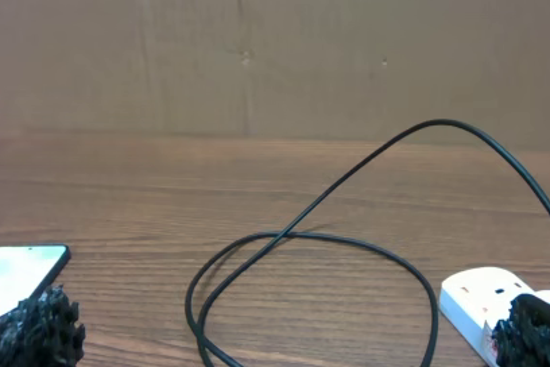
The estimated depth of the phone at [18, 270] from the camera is 378 millimetres.
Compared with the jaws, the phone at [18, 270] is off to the left.
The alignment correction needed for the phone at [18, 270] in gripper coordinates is 244 millimetres left and 177 millimetres down.
